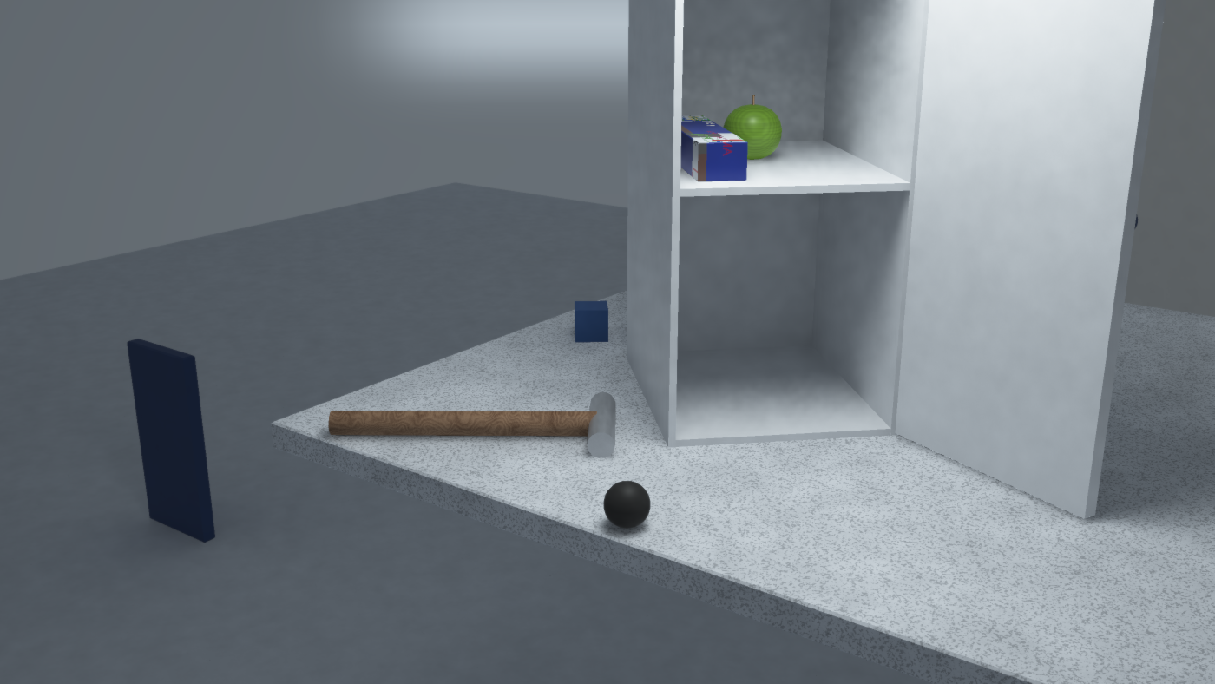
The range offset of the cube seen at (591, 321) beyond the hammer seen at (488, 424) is thirty centimetres.
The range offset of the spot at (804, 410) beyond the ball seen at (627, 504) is twenty-six centimetres.
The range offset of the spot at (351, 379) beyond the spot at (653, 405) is two hundred eighty-two centimetres.
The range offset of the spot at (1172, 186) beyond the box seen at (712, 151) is two hundred eighty centimetres.
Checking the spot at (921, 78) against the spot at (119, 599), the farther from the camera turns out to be the spot at (119, 599).
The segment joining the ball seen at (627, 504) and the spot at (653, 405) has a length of twenty-seven centimetres.
